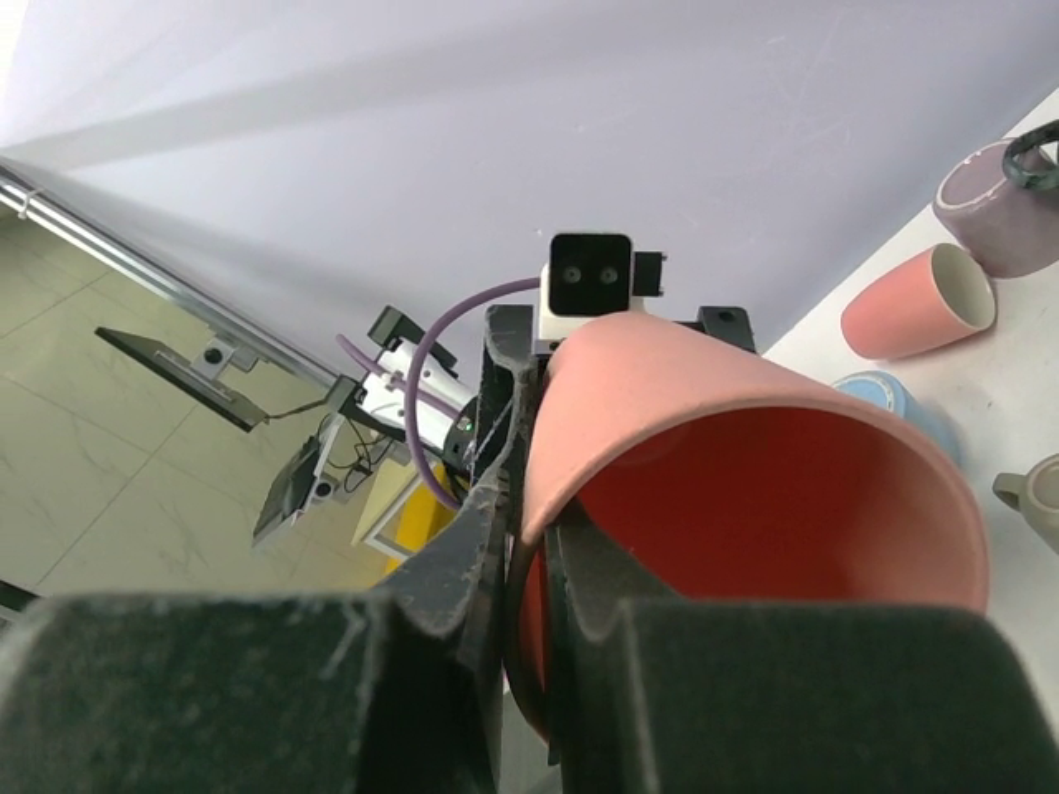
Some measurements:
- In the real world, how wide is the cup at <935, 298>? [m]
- Around 0.076 meters, I'd say.
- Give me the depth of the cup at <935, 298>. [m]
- It's about 0.527 meters away.
